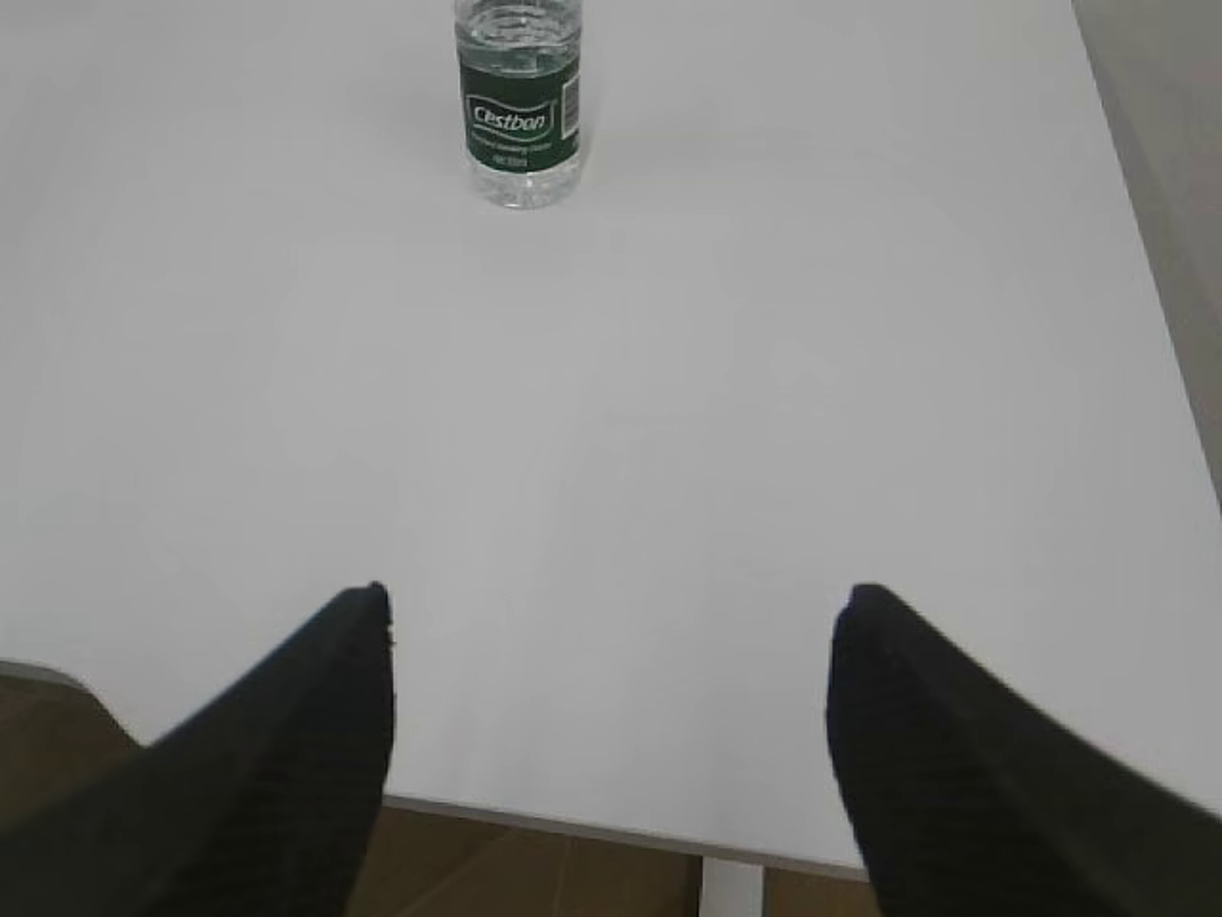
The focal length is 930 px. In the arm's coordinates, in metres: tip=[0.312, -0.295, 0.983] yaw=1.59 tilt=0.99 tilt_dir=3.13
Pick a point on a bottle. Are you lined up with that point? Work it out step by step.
Bottle: pixel (520, 102)
Where the gripper would land if it went straight down: (568, 863)
Error right in the image ~ -0.025 m
Error up in the image ~ 0.323 m
Image right, in the arm's axes = (cos(yaw), sin(yaw)) = (cos(1.59), sin(1.59)) = (-0.019, 1.000)
Image up, in the arm's axes = (-sin(yaw), cos(yaw)) = (-1.000, -0.019)
Move = error right * image right + error up * image up = -0.025 * (-0.019, 1.000) + 0.323 * (-1.000, -0.019) = (-0.323, -0.031) m
New position = tip + move = (0.312, -0.295) + (-0.323, -0.031) = (-0.011, -0.326) m
Length of the move = sqrt((-0.323)**2 + (-0.031)**2) = 0.324 m
Lined up (within 0.02 m)? 0.324 >= 0.02, so no
